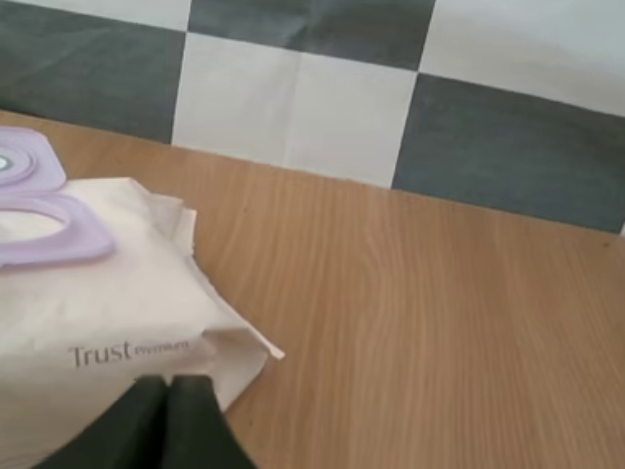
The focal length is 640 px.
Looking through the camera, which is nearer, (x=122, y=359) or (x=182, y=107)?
(x=122, y=359)

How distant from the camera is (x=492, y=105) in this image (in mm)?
413

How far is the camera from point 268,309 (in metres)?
0.319

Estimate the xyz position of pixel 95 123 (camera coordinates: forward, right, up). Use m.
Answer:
(0.435, -0.153, 0.078)

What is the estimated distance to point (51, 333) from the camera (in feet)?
0.612

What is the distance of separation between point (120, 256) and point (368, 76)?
246 mm

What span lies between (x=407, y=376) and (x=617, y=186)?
0.220 meters

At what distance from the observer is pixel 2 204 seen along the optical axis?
237mm

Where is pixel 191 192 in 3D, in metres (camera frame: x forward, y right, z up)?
(0.393, -0.076, 0.026)

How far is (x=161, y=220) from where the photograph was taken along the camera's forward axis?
0.872 ft

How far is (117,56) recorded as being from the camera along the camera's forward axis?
1.379ft

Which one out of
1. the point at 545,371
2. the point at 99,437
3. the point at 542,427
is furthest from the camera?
the point at 545,371

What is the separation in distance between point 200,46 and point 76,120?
0.104 meters

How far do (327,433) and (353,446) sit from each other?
12 millimetres

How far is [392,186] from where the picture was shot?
442mm

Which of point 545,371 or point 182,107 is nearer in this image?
point 545,371

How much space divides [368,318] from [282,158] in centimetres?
15.4

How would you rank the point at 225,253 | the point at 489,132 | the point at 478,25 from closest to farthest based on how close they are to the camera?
1. the point at 225,253
2. the point at 478,25
3. the point at 489,132

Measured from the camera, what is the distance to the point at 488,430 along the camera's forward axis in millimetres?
281

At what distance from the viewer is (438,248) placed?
0.392m

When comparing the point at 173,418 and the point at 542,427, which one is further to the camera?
the point at 542,427

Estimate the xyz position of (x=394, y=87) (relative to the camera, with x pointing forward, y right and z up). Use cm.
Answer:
(41.8, 5.2, 9.5)

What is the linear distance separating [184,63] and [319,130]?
0.333 ft
